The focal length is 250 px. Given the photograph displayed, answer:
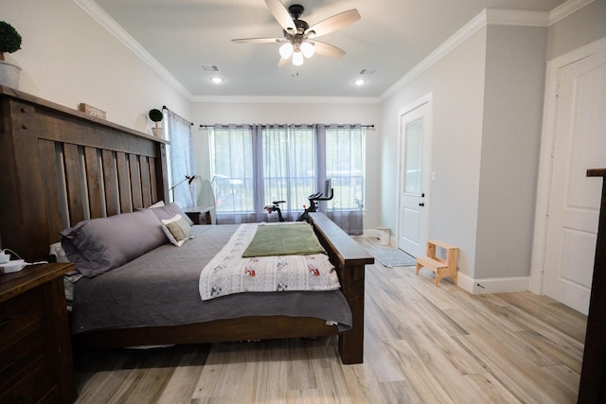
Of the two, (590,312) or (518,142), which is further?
(518,142)

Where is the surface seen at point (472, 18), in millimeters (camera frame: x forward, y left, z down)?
(2326, -1614, -1744)

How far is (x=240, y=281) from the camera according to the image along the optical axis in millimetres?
1490

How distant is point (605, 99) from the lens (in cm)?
195

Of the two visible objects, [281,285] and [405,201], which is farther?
[405,201]

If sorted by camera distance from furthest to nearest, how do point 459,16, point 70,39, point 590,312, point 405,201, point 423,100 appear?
point 405,201
point 423,100
point 459,16
point 70,39
point 590,312

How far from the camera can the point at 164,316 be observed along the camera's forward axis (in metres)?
1.46

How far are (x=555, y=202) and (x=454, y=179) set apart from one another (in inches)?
34.0

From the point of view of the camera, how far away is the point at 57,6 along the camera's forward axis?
1775 mm

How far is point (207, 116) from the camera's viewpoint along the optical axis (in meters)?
4.44

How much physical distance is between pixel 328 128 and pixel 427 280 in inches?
120

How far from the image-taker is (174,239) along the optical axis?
85.0 inches

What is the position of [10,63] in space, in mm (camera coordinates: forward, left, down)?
(1369, 1632, -772)

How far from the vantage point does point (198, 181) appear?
444cm

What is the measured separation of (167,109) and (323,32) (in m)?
2.39

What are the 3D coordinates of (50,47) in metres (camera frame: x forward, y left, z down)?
(1.73, 1.78, -1.09)

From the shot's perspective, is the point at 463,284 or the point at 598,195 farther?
the point at 463,284

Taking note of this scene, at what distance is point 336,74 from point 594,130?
2727 millimetres

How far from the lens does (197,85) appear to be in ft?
12.8

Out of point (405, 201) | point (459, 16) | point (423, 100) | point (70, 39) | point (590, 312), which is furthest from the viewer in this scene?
point (405, 201)

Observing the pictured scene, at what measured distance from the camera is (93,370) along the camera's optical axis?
158 cm

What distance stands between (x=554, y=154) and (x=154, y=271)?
3.52m

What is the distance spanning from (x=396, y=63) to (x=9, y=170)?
379 cm
